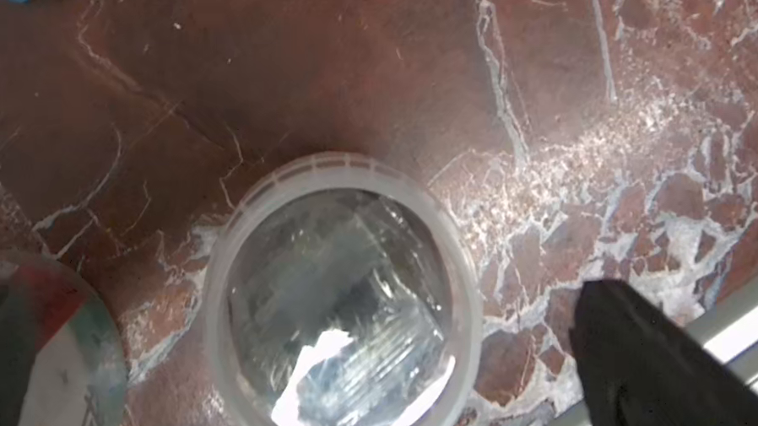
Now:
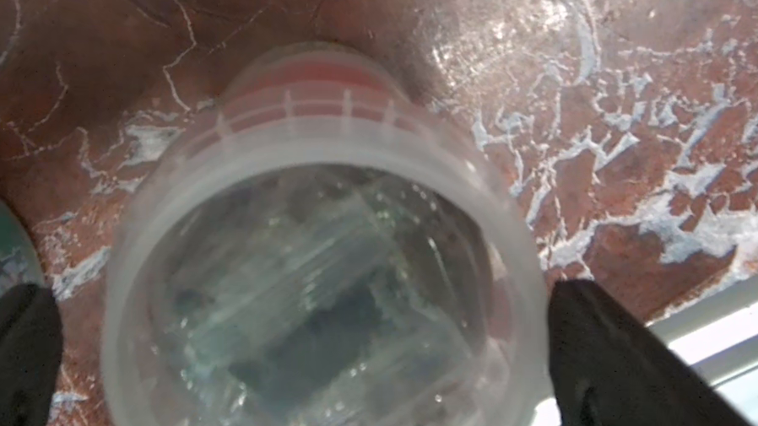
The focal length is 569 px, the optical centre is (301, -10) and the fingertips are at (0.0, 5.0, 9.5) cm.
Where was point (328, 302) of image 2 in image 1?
[345, 292]
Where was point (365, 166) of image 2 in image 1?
[361, 191]
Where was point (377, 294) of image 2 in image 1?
[374, 285]
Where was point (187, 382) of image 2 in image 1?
[258, 363]
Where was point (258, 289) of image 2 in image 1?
[300, 285]
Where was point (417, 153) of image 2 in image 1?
[394, 185]
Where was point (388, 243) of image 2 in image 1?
[380, 249]
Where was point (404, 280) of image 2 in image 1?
[391, 274]
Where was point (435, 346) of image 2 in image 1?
[414, 323]
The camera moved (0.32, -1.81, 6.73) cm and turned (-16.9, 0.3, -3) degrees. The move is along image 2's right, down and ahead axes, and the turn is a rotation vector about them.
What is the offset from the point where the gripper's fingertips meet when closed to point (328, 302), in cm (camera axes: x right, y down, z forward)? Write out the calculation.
In image 1: (345, 292)
Lens distortion: small
Corrected for the turn = (345, 292) rotated by (16.9, -0.3, 3) degrees = (328, 103)
Disparity in y = 103 − 302 = -199 px
Pixels from centre = 103 − (-10) = 113 px
Depth = (focal length × move down − pixels from centre × move ahead) ÷ disparity = (569 × (-1.81) − 113 × 6.73) ÷ (-199) = (-1029.89 − 760.49) ÷ (-199) = -1790.38 ÷ (-199) = 9.0 cm
Right of the camera ≈ 0.4 cm
Down from the camera ≈ 4.6 cm
Offset = (right, down, depth) − fingertips = (0.4, 4.6, 9.0) − (0.0, 5.0, 9.5) = (0.4, -0.4, -0.5) cm
Between the fingers? yes
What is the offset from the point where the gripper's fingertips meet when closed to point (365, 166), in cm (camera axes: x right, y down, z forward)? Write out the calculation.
In image 1: (361, 191)
Lens distortion: small
Corrected for the turn = (361, 191) rotated by (16.9, -0.3, 3) degrees = (349, 18)
Disparity in y = 18 − 166 = -148 px
Pixels from centre = 18 − (-10) = 28 px
Depth = (focal length × move down − pixels from centre × move ahead) ÷ disparity = (569 × (-1.81) − 28 × 6.73) ÷ (-148) = (-1029.89 − 188.44) ÷ (-148) = -1218.33 ÷ (-148) = 8.2 cm
Right of the camera ≈ 0.9 cm
Down from the camera ≈ 2.4 cm
Offset = (right, down, depth) − fingertips = (0.9, 2.4, 8.2) − (0.0, 5.0, 9.5) = (0.9, -2.6, -1.3) cm
Between the fingers? no
